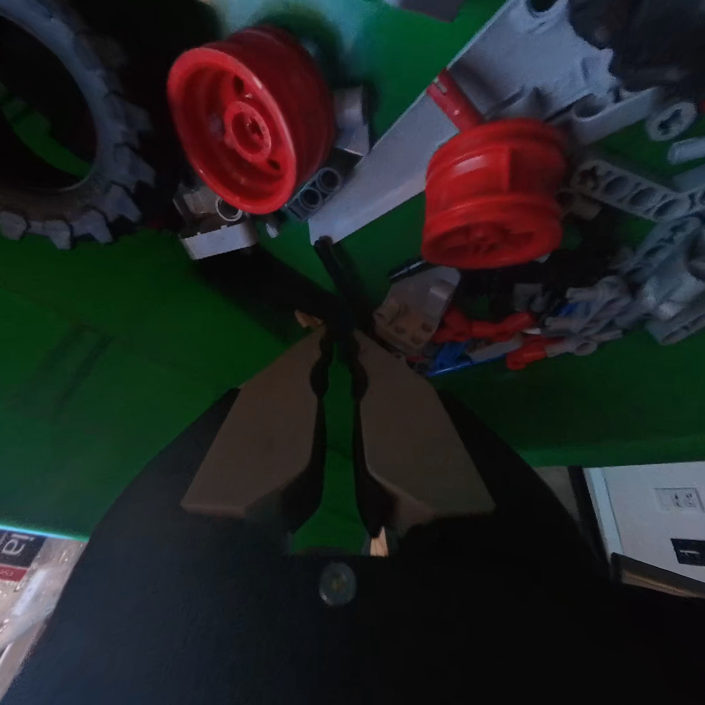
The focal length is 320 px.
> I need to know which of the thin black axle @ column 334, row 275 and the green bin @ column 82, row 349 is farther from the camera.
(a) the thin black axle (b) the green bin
a
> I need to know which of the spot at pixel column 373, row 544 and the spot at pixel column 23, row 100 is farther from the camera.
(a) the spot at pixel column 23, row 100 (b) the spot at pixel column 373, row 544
b
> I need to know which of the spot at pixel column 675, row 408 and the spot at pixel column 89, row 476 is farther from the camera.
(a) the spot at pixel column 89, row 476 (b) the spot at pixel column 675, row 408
b
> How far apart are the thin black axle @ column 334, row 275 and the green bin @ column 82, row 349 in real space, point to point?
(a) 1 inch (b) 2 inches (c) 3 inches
c
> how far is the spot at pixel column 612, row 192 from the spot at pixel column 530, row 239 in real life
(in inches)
1 inch.
